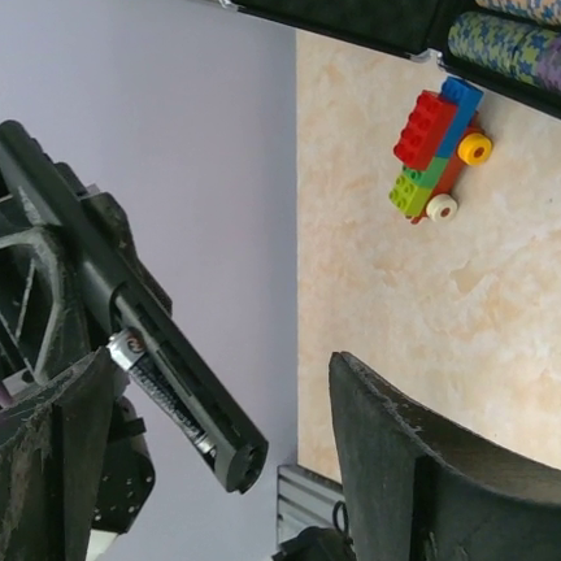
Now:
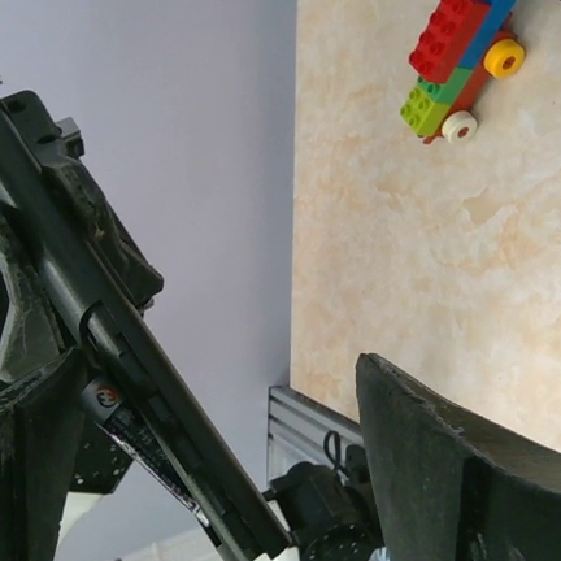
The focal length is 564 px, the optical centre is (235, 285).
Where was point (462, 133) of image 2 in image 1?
[445, 212]
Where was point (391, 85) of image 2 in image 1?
[381, 175]
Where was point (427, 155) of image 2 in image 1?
[416, 234]
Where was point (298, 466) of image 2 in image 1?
[307, 530]
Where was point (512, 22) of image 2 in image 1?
[478, 119]
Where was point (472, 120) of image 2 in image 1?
[452, 201]
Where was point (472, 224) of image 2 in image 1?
[459, 292]
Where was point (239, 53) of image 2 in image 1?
[245, 153]
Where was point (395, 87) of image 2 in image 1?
[384, 177]
